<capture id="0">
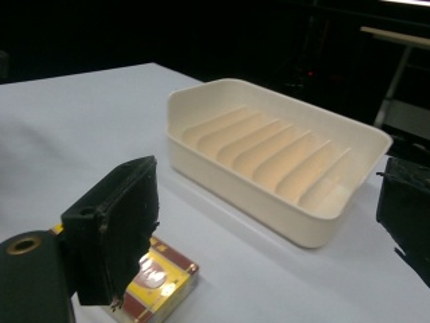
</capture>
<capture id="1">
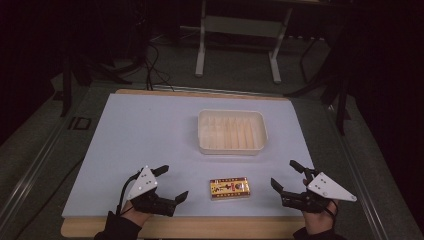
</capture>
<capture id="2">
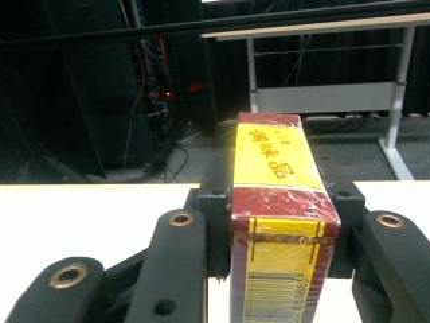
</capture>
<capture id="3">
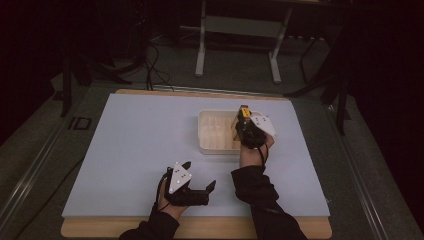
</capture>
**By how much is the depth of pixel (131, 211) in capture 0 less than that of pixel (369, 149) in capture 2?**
163.3 cm

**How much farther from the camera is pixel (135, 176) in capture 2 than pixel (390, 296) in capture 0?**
150.3 cm

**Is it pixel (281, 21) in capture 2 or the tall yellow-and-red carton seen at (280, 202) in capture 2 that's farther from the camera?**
pixel (281, 21) in capture 2

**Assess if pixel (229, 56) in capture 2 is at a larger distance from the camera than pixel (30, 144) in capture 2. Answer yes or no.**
yes

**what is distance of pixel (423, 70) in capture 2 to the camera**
180.7 cm

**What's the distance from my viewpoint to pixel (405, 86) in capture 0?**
161.0 cm

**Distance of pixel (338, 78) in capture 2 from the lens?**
172.4 cm

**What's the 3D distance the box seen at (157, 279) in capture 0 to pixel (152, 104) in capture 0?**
39.1 cm

